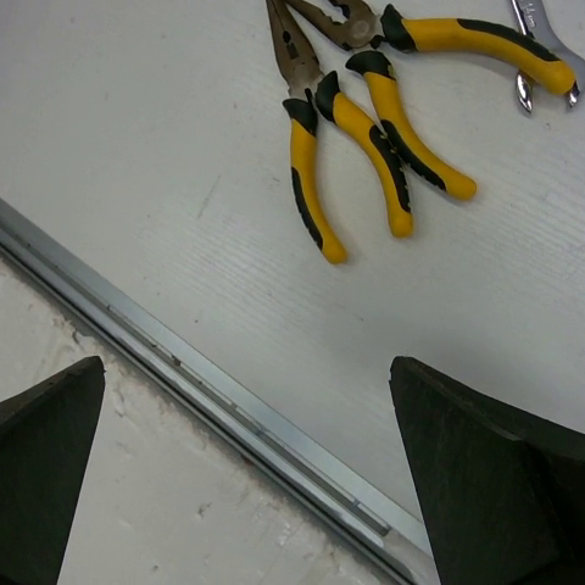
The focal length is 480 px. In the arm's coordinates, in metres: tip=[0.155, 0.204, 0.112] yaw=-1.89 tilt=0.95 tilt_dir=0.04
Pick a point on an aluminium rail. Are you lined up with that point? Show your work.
Aluminium rail: pixel (161, 354)
Spot straight below the gripper: (349, 342)
Offset right in the image ≈ -0.127 m
Offset up in the image ≈ -0.010 m
Image right, in the arm's axes = (cos(yaw), sin(yaw)) = (cos(-1.89), sin(-1.89)) = (-0.314, -0.949)
Image up, in the arm's axes = (-sin(yaw), cos(yaw)) = (0.949, -0.314)
Move = offset right × image right + offset up × image up = -0.127 × (-0.314, -0.949) + (-0.010) × (0.949, -0.314) = (0.030, 0.124) m
Goal = tip + move = (0.155, 0.204) + (0.030, 0.124) = (0.185, 0.328) m
Length of the move = √(0.030² + 0.124²) = 0.128 m
Lined up (within 0.02 m)? 0.128 ≥ 0.02, so no
